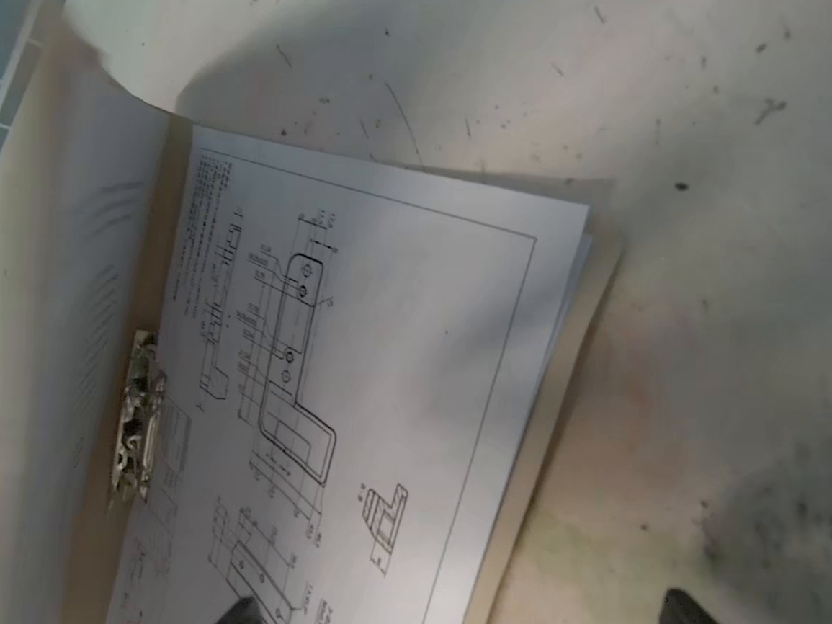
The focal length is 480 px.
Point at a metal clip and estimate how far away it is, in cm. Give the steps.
Pixel: (142, 394)
Opposite edges: (129, 500), (151, 333)
Size in pixels = √((151 − 129)² + (500 − 333)²) = 168 px
Actual size ≈ 9.1 cm
Distance from the camera = focal length × actual size ÷ size in pixels = 480 × 9.1 ÷ 168 = 26.0 cm
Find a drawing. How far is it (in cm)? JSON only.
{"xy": [382, 514], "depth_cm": 16.1}
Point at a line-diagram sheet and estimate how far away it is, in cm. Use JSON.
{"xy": [363, 295], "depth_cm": 17.0}
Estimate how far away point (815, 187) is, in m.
0.10
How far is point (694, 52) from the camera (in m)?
0.11
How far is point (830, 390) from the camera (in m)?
0.09
